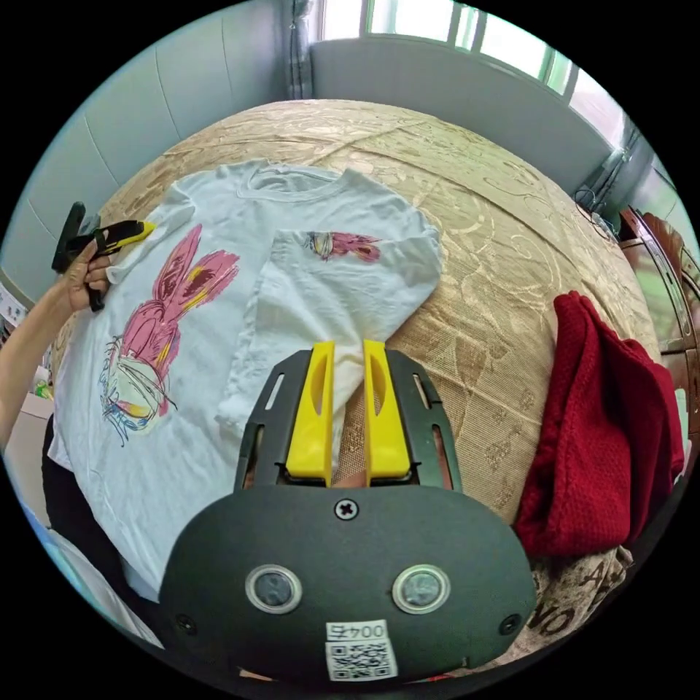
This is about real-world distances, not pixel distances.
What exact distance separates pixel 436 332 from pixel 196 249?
326 mm

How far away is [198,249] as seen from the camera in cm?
21.3

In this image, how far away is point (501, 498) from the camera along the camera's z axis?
0.496 ft

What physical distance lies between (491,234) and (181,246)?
0.479 metres

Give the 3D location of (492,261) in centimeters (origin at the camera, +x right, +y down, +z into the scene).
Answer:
(20.0, -13.3, 23.2)

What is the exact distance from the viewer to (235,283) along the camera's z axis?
20.0 cm

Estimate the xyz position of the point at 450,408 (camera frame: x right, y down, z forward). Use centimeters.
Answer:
(9.3, 5.0, 17.6)

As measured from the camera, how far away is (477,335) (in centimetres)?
19.9

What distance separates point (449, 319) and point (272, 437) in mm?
203

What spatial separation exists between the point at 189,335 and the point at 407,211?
1.017ft

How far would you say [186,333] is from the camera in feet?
0.596

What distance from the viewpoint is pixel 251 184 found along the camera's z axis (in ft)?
0.829

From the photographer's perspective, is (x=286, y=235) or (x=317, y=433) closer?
(x=317, y=433)

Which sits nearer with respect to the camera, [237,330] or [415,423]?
[415,423]

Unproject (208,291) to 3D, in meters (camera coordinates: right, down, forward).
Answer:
(-0.166, -0.074, 0.196)

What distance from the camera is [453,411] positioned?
176mm

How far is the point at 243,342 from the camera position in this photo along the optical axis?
18.1cm

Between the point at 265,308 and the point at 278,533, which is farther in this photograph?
the point at 265,308

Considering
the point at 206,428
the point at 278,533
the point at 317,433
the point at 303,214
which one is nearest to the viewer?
the point at 278,533

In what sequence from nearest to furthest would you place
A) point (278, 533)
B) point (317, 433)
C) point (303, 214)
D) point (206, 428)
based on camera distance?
point (278, 533)
point (317, 433)
point (206, 428)
point (303, 214)

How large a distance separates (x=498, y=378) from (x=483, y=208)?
0.315 meters

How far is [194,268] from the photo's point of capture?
0.668ft

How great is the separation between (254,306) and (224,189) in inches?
11.61
